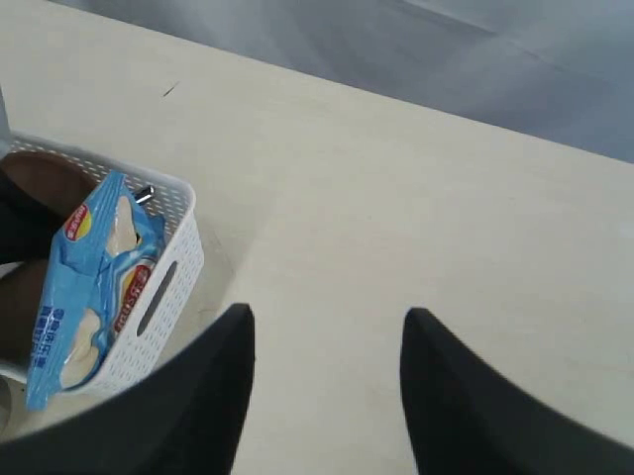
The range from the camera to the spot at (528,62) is 28.4 in.
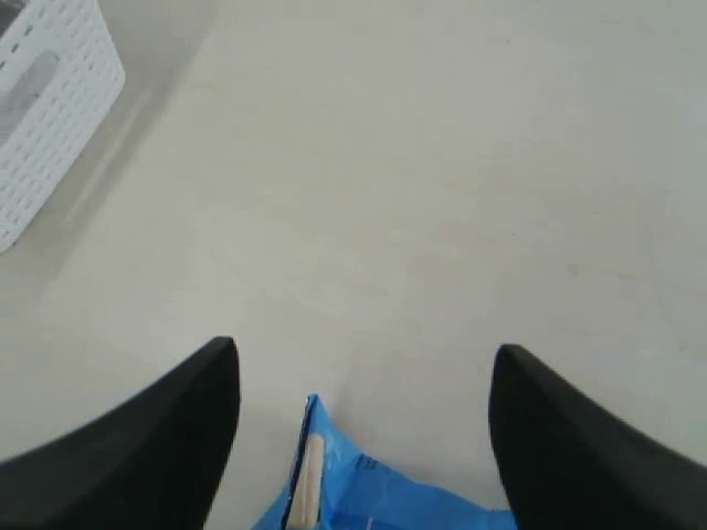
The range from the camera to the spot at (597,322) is 11.0 in.
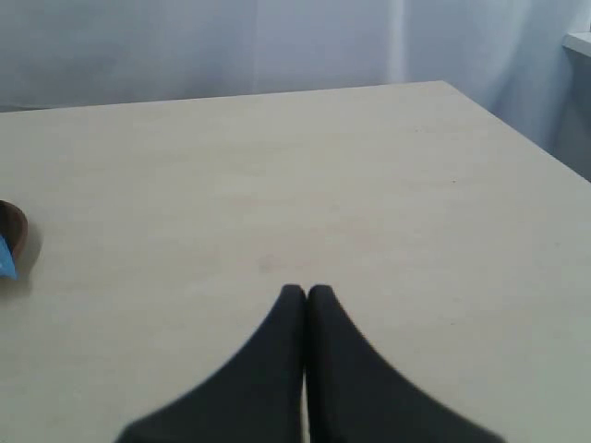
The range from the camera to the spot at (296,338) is 3.5 in.
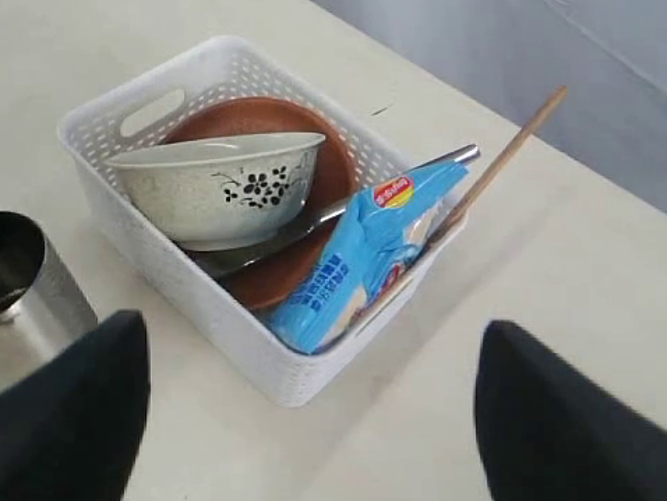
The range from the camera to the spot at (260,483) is 15.4 in.
